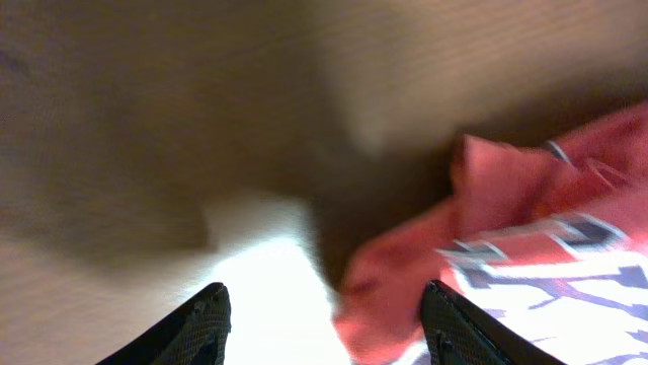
Determine whether the gripper is lined up with the red cloth near (x=518, y=186) to a tolerance of 2.9 cm. no
Going 2.4 cm along the direction the fingers point: short of the red cloth near (x=518, y=186) still? yes
